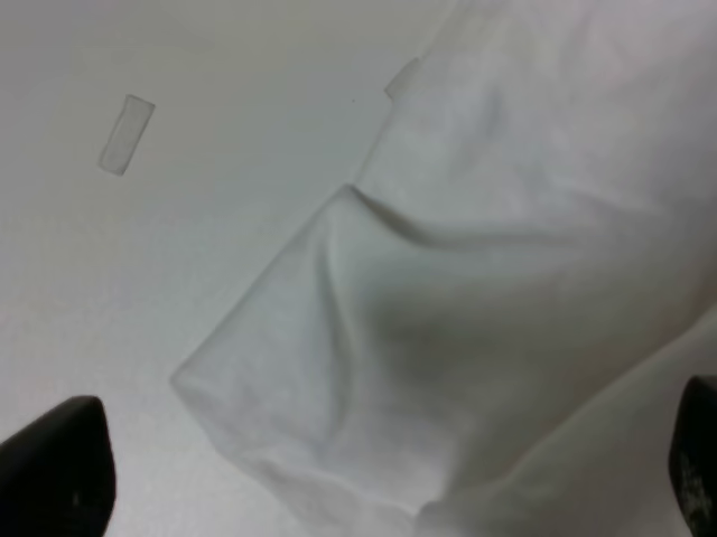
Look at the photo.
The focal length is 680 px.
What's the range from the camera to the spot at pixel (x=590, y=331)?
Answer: 22.3 cm.
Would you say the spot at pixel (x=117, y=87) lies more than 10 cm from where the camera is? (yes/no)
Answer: Yes.
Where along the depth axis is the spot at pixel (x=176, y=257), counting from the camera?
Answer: 23.6 cm.
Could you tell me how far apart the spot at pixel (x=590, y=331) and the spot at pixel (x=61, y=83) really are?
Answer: 20.1 cm.
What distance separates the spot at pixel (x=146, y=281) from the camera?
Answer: 23.6 cm.
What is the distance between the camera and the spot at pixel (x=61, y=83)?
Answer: 24.2 cm.
